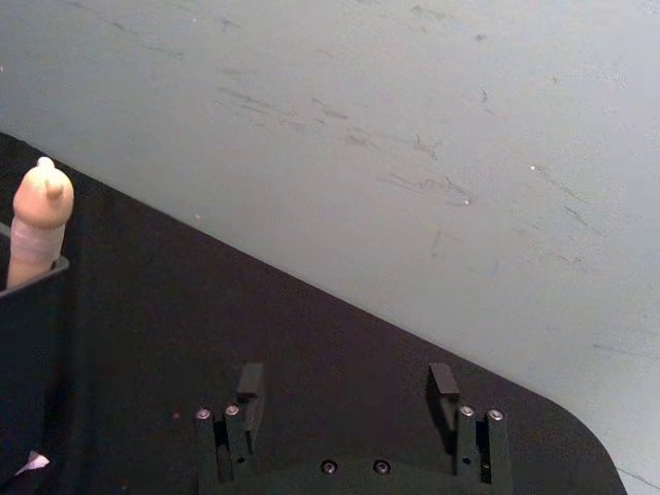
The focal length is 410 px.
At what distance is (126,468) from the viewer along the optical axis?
0.23 meters

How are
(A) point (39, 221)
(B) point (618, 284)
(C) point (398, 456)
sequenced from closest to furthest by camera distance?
(A) point (39, 221) → (C) point (398, 456) → (B) point (618, 284)

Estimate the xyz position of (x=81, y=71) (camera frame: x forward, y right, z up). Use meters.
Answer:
(0.448, -0.273, 0.196)

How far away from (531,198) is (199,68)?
0.35 meters

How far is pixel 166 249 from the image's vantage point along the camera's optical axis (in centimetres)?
41.1

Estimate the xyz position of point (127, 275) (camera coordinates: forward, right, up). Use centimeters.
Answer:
(35.5, -17.6, -2.5)

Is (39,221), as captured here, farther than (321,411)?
No

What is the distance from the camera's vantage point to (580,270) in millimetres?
378

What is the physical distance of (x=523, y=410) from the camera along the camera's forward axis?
39.0 cm

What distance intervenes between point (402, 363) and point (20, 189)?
0.33 metres

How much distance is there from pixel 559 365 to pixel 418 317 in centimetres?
15.2

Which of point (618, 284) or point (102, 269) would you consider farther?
point (618, 284)

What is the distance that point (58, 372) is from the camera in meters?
0.26

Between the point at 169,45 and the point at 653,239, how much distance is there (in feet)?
1.61

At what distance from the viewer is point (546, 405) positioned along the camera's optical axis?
1.328 ft

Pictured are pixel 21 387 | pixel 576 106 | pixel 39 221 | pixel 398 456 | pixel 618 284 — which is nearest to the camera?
pixel 39 221

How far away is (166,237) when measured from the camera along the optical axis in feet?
1.40

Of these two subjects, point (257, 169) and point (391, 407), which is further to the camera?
point (257, 169)

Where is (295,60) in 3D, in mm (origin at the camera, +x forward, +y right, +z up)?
(380, -30, 176)

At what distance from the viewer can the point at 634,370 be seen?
1.309 ft

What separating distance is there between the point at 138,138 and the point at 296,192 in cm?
19.5

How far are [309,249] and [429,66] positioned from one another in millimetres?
214

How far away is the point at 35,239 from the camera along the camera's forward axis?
0.14 meters
